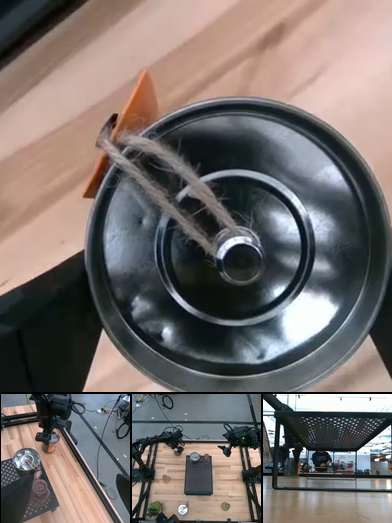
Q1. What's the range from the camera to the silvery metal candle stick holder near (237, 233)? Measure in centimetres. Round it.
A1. 8cm

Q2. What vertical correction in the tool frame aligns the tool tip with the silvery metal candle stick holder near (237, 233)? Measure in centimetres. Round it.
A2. Up: 2cm

